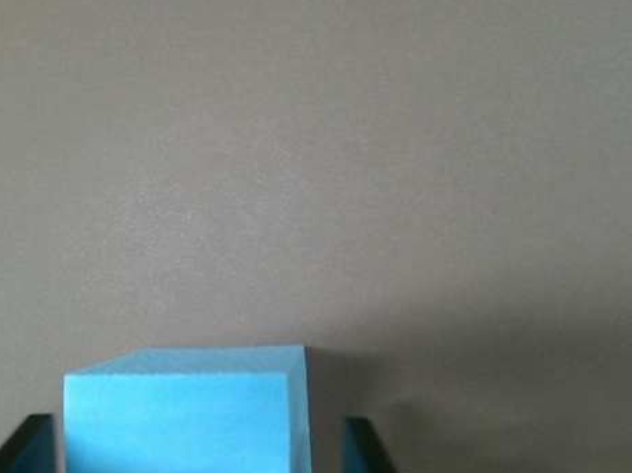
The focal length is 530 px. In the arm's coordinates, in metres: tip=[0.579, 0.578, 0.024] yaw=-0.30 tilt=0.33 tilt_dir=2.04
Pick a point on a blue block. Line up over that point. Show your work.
Blue block: pixel (187, 439)
Going straight down, the gripper lands at: (203, 432)
Gap right in the picture ≈ 0.007 m (as if seen from straight overhead; perspective puts the point's pixel left of the landing spot)
Gap up in the picture ≈ 0.007 m
Picture right, in the arm's axes = (cos(yaw), sin(yaw)) = (cos(-0.30), sin(-0.30)) = (0.955, -0.296)
Picture up, in the arm's axes = (-sin(yaw), cos(yaw)) = (0.296, 0.955)
Move = gap right × picture right + gap up × picture up = 0.007 × (0.955, -0.296) + 0.007 × (0.296, 0.955) = (0.009, 0.005) m
Target = tip + move = (0.579, 0.578) + (0.009, 0.005) = (0.588, 0.583) m
Distance to move = √(0.009² + 0.005²) = 0.010 m
Lined up already (within 0.02 m)? 0.010 < 0.02, so yes
